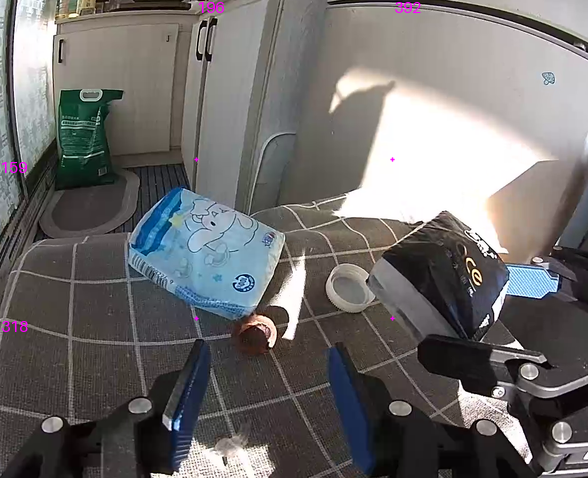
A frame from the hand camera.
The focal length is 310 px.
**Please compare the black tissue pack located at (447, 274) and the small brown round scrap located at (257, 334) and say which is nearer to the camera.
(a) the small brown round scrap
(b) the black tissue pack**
(b)

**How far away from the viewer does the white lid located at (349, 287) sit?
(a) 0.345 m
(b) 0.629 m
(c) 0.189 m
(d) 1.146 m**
(c)

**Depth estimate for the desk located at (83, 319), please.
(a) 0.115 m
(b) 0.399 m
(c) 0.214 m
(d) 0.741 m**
(a)

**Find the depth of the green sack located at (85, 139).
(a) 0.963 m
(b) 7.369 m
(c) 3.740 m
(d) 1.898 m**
(a)

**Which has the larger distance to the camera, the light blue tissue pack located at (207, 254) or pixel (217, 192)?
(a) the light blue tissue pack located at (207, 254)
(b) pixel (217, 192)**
(b)

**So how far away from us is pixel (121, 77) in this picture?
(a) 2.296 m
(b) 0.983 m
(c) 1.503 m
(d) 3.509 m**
(b)

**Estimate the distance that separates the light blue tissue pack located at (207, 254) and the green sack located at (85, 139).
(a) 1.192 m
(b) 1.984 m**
(a)

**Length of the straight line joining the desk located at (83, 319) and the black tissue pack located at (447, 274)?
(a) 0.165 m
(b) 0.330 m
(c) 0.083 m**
(a)

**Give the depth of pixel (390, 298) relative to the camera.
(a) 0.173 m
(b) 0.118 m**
(b)

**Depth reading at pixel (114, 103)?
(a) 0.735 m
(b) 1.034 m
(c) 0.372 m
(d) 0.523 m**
(b)

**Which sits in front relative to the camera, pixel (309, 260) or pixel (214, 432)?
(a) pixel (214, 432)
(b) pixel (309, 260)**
(a)

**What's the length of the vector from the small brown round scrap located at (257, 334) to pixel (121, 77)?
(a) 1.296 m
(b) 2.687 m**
(a)

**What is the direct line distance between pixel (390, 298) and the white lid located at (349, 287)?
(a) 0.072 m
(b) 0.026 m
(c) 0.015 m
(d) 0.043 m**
(a)

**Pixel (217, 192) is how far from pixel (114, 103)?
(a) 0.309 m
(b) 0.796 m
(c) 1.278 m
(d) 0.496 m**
(b)

